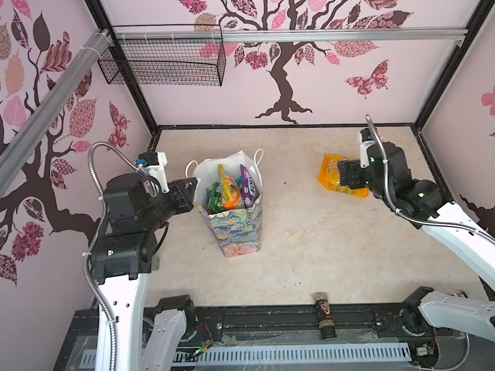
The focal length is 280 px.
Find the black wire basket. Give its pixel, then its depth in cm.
(144, 53), 95.6 cm
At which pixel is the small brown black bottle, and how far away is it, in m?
(322, 304), 0.757 m
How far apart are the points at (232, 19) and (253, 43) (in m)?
0.109
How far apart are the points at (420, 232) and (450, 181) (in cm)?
30.9
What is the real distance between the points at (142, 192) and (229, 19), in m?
0.665
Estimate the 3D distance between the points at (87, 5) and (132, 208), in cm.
71.2
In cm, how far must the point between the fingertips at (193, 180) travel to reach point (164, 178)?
11.0
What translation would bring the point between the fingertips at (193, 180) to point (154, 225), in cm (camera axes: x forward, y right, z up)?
-15.7, -2.8, -6.9
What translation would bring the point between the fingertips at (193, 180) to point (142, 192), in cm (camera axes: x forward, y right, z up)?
-19.2, -3.4, -0.1
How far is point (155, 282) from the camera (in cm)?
82.9
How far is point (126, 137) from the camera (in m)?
1.054
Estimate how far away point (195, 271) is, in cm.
84.9
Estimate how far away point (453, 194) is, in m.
1.069
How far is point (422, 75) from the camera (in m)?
1.132
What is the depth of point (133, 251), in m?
0.438
